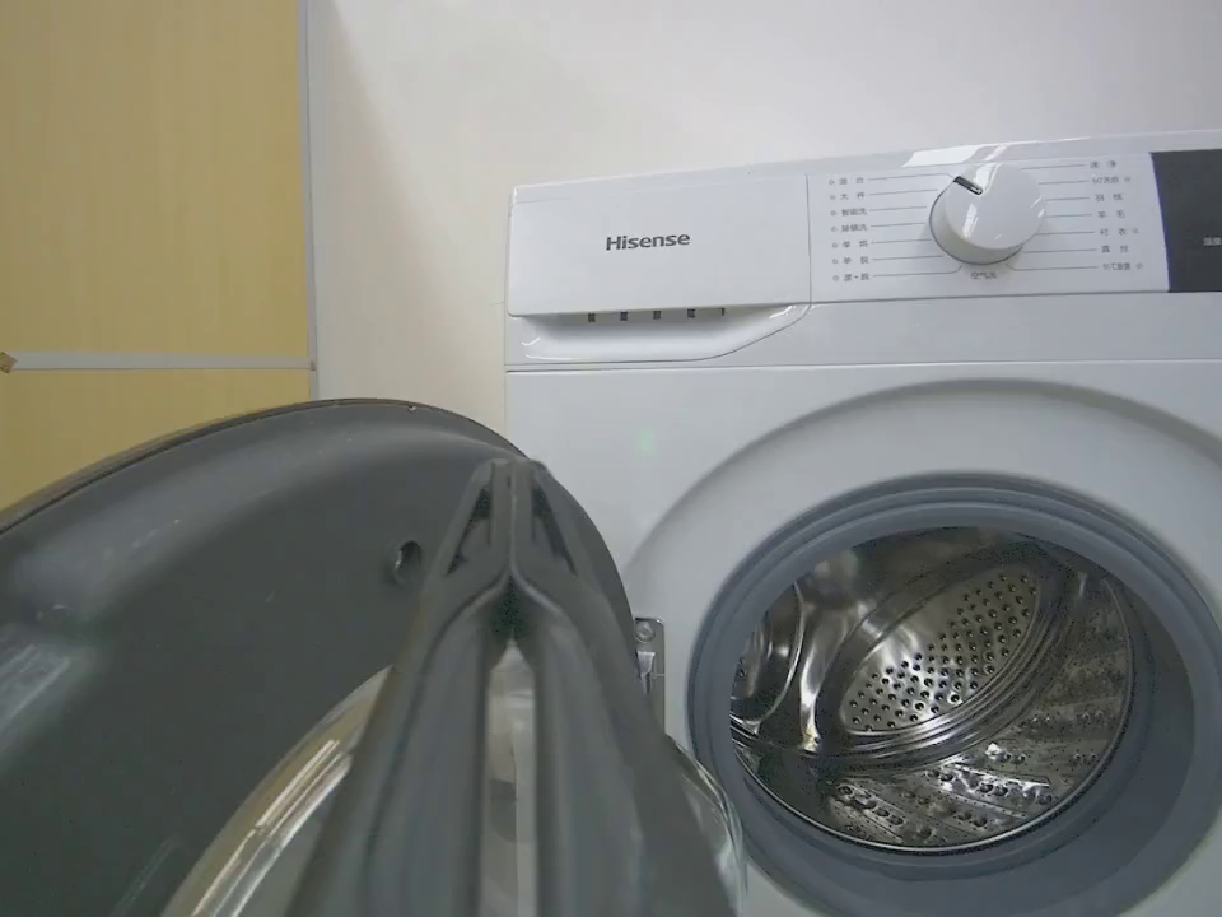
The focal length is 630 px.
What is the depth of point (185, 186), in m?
0.786
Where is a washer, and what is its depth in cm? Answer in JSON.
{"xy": [859, 369], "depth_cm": 39.0}
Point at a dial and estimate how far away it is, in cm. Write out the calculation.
Pixel: (984, 213)
Edges: (948, 255), (1025, 172)
Size in pixels = √((1025 − 948)² + (255 − 172)²) = 113 px
Real size ≈ 6.5 cm
Distance = focal length × real size / size in pixels = 630 × 6.5 / 113 = 36.2 cm
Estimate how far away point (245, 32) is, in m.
0.849
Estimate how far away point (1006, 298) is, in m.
0.365
